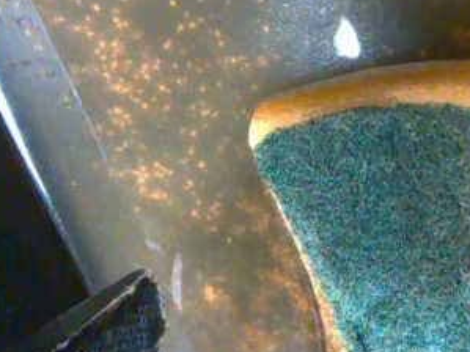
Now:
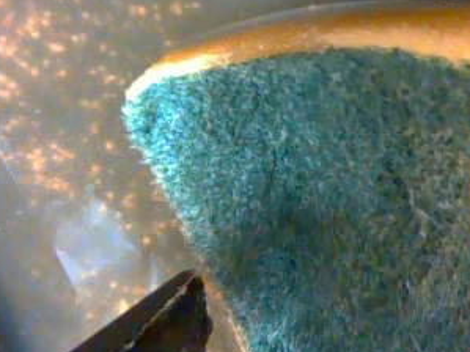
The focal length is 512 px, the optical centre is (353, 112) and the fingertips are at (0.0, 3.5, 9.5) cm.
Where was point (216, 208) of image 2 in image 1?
[319, 221]
